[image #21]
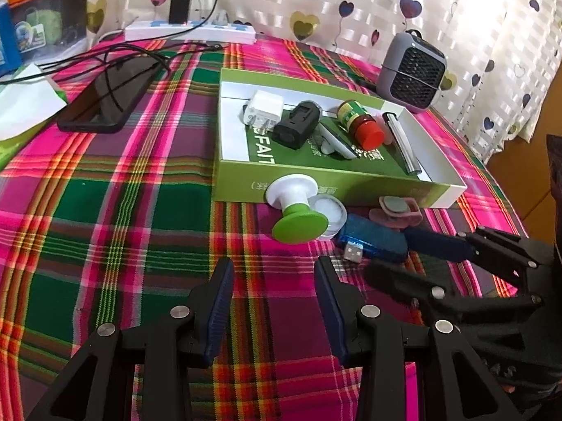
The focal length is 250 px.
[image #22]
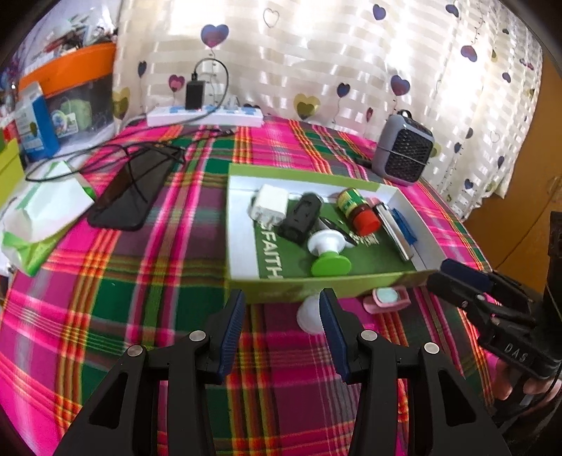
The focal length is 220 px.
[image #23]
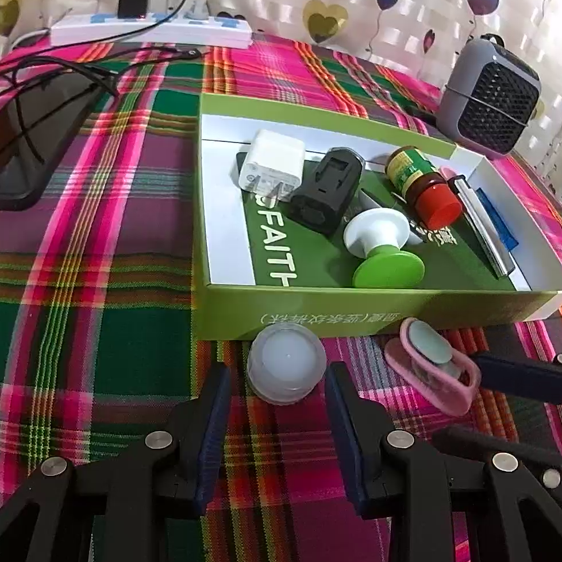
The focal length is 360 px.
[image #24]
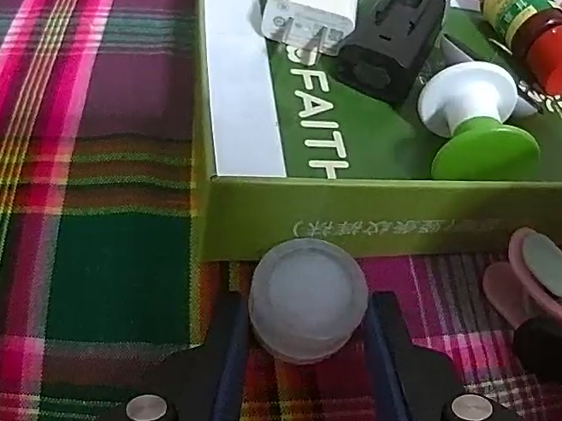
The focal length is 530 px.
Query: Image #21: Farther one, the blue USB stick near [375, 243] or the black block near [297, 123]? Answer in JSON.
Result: {"value": "black block"}
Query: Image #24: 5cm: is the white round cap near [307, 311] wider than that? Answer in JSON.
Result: {"value": false}
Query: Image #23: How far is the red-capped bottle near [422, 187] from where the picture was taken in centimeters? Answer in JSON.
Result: {"value_cm": 20.4}
